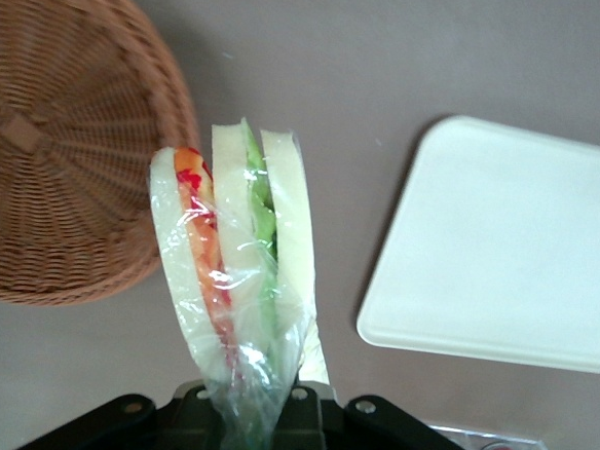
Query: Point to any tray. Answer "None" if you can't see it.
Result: (505, 249)
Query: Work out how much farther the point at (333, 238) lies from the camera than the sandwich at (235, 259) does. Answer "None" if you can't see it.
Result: 29 centimetres
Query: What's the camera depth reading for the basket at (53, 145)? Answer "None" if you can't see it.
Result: 33 centimetres
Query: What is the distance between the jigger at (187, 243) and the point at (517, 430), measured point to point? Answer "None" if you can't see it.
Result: None
